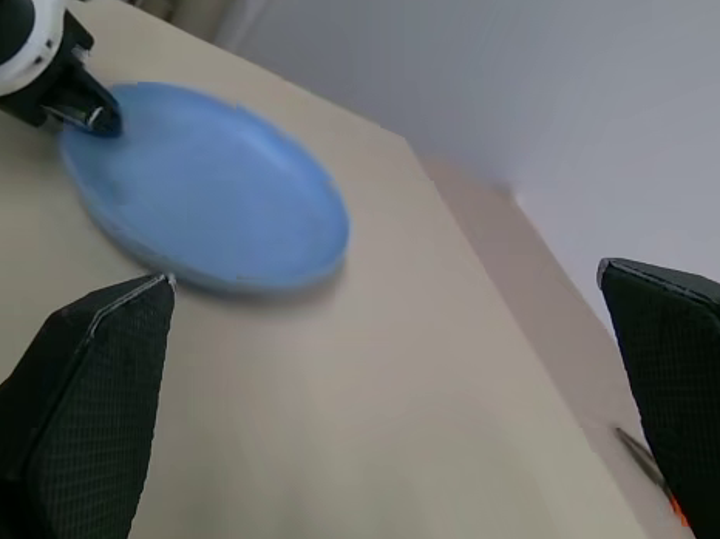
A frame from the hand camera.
Prompt: Tell me the distance from the camera to pixel (184, 164). (Unit: metres)
Response: Roughly 0.430m from the viewpoint.

Prompt: How far into the scene is pixel (298, 260), counting from the camera? (Unit: metres)
Response: It's about 0.414m away.

Prompt: Would pixel (53, 183) be farther from the viewpoint than pixel (334, 216)?
Response: no

Prompt: Distance from camera: which is greater, pixel (125, 397) or pixel (95, 111)?
Response: Pixel (95, 111), it's more distant.

Prompt: Is it more than 0.99m from the camera to pixel (200, 206)?
Response: no

